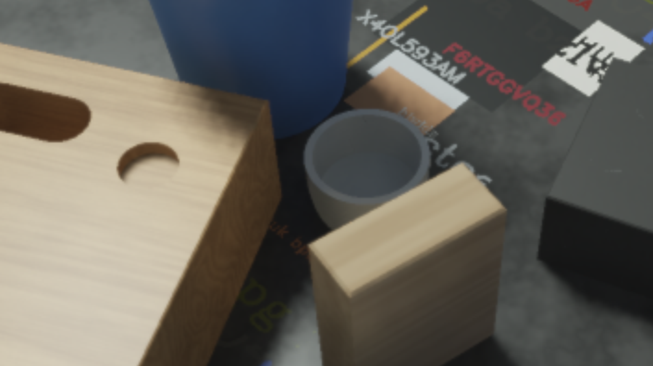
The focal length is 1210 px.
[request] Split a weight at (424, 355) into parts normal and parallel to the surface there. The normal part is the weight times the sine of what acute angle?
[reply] About 0 degrees
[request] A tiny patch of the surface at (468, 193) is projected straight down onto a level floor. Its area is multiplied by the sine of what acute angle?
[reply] About 90 degrees
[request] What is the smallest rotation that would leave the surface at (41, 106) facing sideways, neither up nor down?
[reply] About 0 degrees
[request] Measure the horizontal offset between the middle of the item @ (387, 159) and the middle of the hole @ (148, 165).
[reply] About 6 centimetres
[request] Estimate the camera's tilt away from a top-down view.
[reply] About 40 degrees
